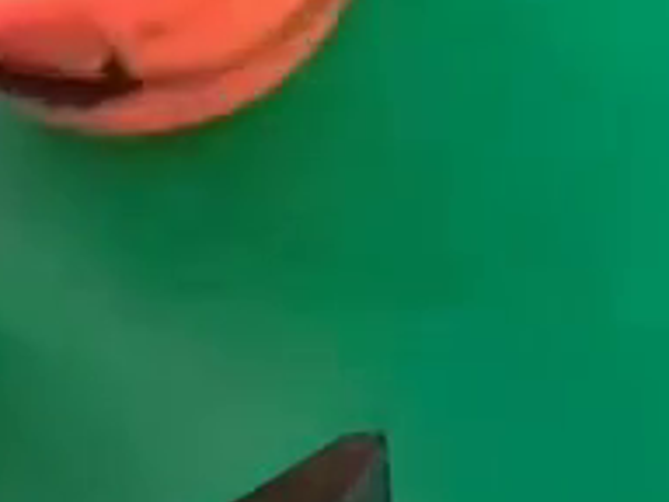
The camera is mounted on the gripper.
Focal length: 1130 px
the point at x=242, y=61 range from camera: 26cm
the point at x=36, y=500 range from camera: 30cm
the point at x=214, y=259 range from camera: 31cm
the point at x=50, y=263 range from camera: 31cm
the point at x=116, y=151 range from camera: 32cm
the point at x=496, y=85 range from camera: 31cm
